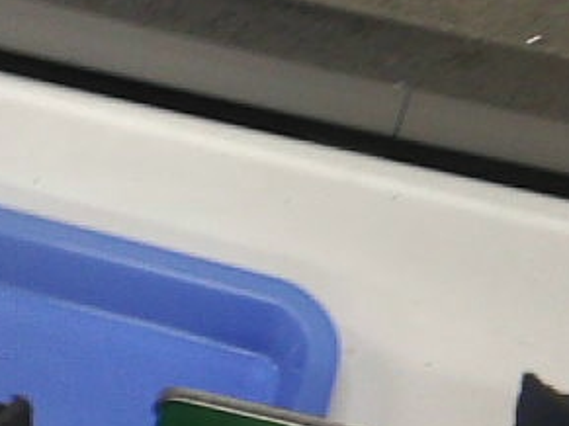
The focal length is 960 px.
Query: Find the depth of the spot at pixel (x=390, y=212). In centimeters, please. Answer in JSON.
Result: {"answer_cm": 45.8}
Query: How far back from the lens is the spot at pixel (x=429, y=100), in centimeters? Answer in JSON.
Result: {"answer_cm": 46.8}
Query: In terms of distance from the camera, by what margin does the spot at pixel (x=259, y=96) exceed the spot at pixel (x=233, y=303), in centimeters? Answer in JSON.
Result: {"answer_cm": 10.8}
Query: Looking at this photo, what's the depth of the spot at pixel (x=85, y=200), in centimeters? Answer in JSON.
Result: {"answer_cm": 45.6}
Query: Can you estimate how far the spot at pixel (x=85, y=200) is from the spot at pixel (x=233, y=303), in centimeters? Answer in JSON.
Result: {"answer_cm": 11.1}
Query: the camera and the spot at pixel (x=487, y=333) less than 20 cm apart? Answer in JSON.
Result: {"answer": false}
